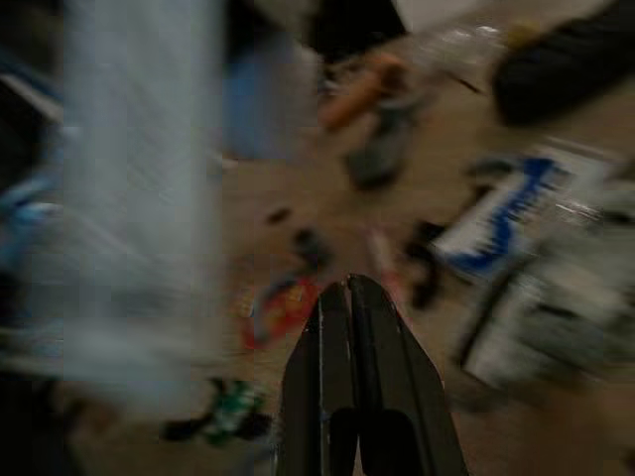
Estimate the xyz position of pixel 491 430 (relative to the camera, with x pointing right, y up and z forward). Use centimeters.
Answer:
(7.4, -8.6, 17.3)

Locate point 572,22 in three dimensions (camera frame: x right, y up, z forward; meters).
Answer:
(0.187, 0.156, 0.295)

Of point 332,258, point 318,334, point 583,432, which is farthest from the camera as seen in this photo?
point 332,258

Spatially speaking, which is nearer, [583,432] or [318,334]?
[318,334]

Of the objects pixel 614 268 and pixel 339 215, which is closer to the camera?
pixel 614 268

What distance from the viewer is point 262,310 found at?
1.105ft

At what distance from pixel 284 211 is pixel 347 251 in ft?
0.468

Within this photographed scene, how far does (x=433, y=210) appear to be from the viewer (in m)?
0.301

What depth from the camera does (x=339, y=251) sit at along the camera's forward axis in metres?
0.337

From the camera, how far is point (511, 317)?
185 mm

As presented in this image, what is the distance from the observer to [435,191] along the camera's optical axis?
1.036 ft

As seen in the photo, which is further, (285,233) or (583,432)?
(285,233)

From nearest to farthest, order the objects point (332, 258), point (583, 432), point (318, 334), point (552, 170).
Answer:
point (318, 334) → point (583, 432) → point (552, 170) → point (332, 258)

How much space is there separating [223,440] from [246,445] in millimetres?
24

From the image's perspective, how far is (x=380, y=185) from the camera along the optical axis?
37.0 centimetres

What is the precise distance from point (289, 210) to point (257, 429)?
24.6 centimetres

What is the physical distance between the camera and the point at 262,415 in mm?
259

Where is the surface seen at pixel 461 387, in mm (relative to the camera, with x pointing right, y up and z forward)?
(69, -75, 193)

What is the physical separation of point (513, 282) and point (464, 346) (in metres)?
0.040

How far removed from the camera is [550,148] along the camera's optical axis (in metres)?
0.250

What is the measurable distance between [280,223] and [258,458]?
0.249m

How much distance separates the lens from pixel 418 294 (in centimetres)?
25.2
